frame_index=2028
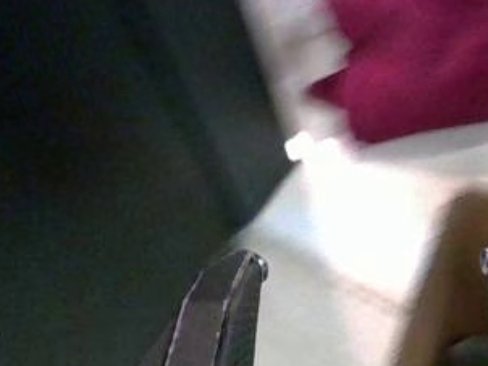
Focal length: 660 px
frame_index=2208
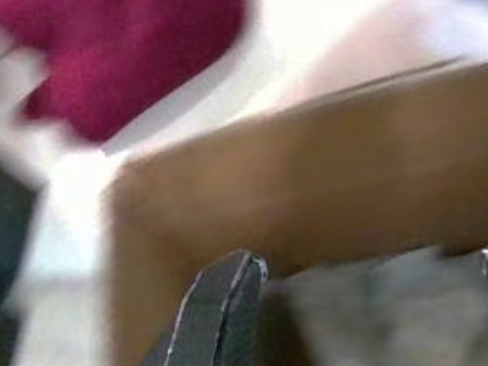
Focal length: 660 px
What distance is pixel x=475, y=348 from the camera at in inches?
Estimated at 21.7 in.
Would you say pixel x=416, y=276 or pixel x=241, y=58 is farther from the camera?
I'd go with pixel x=241, y=58.
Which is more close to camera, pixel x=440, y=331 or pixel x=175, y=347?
Pixel x=175, y=347 is nearer the lens.
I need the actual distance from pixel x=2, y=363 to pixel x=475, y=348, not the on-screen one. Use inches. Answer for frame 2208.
About 22.8 in.
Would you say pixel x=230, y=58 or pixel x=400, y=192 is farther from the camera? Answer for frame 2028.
Pixel x=400, y=192 is more distant.
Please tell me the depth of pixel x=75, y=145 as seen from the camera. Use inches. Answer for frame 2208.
About 38.1 in.
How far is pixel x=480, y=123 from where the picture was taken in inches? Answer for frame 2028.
About 37.2 in from the camera.
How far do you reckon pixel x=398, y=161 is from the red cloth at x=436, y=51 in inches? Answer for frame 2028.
approx 6.7 in
